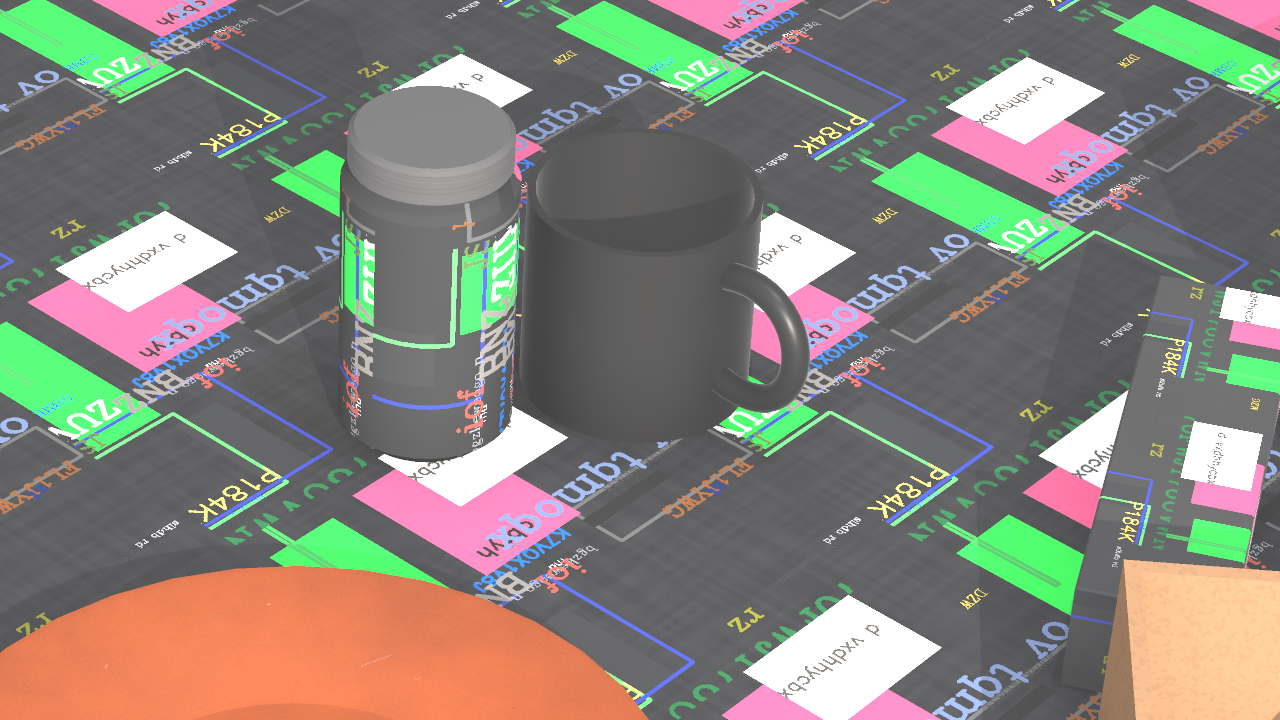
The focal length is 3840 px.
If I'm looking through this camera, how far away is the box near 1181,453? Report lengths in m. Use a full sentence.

By my estimate, the box near 1181,453 is 1.28 m from the camera.

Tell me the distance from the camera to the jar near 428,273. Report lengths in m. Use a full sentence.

In this image, the depth of the jar near 428,273 is roughly 1.27 m.

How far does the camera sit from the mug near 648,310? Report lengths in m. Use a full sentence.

In camera coordinates, the mug near 648,310 has a depth of 1.31 m.

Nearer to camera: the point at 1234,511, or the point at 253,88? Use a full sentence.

From the camera's viewpoint, the closer of the point at 1234,511 and the point at 253,88 is the point at 1234,511.

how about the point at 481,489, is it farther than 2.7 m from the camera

Nope

